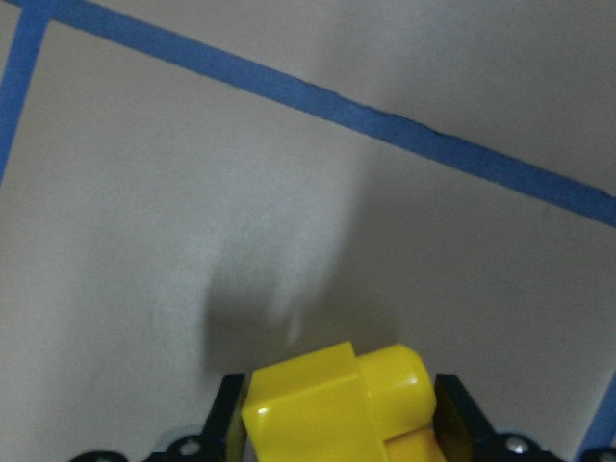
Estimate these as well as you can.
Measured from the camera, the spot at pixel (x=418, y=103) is 6.0 in away.
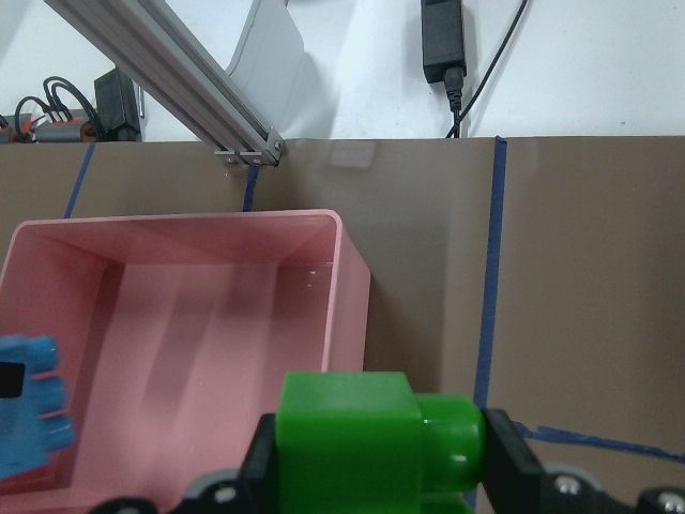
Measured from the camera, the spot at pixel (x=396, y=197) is 17.7 in away.
